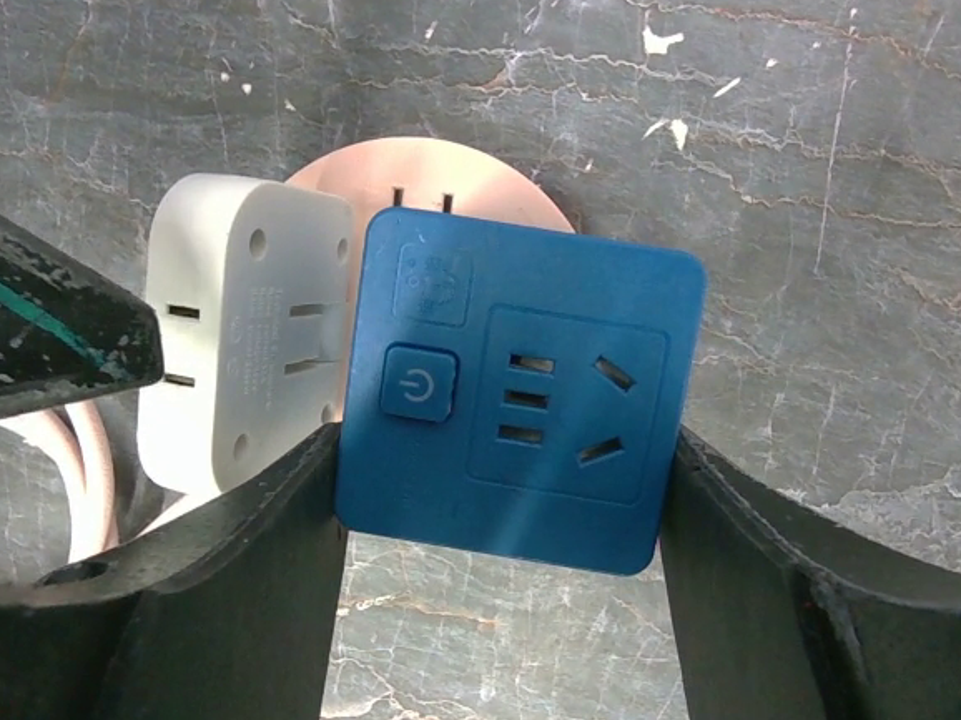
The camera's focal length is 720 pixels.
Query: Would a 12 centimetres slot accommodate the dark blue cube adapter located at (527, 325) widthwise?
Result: Yes.
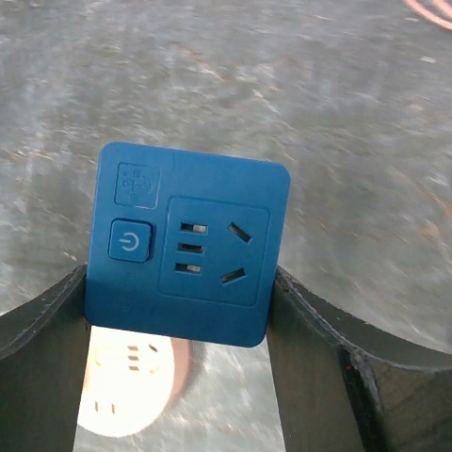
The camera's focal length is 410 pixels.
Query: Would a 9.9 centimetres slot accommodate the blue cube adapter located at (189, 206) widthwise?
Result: Yes.
